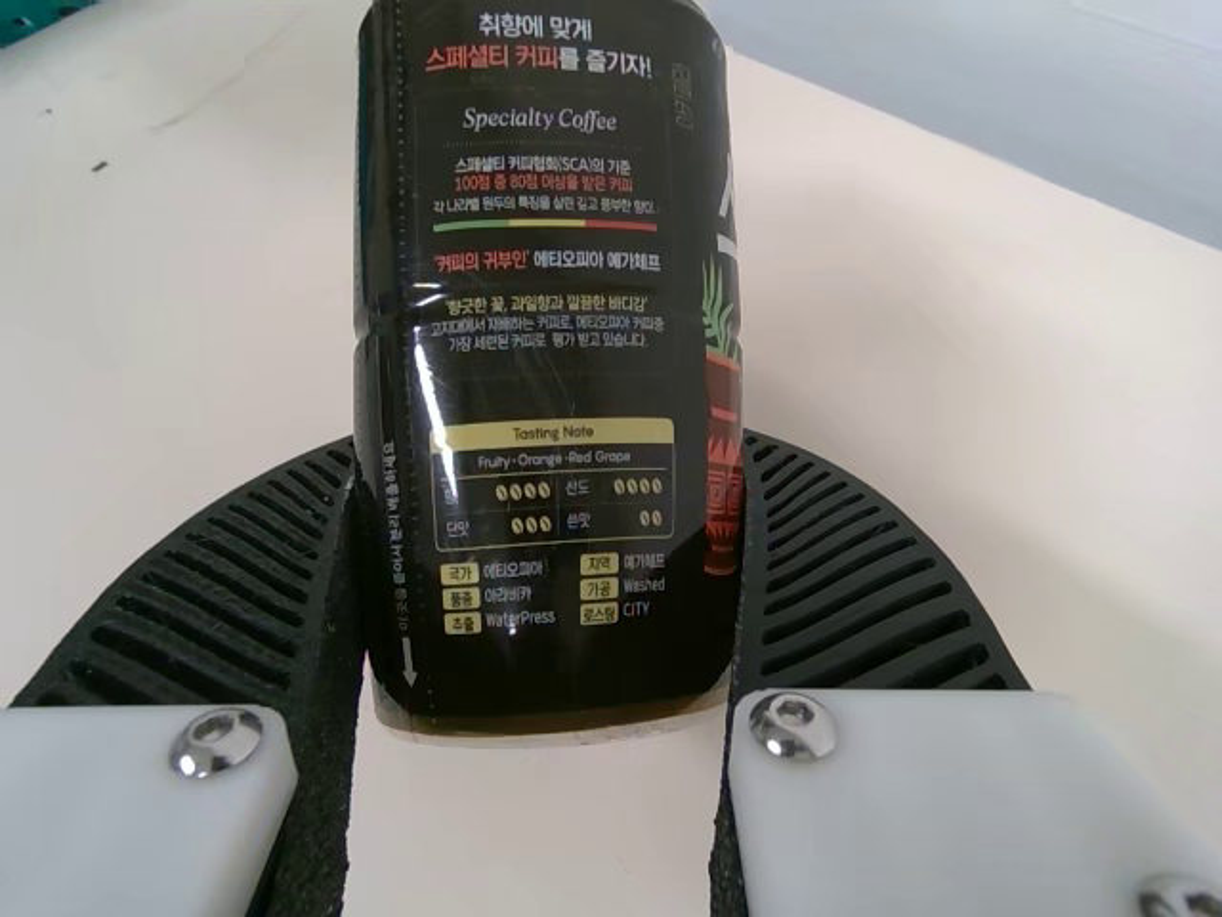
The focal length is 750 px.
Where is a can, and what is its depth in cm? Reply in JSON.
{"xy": [548, 354], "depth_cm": 9.6}
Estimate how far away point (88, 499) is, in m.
0.23
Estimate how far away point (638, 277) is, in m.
0.10
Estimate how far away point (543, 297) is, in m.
0.10
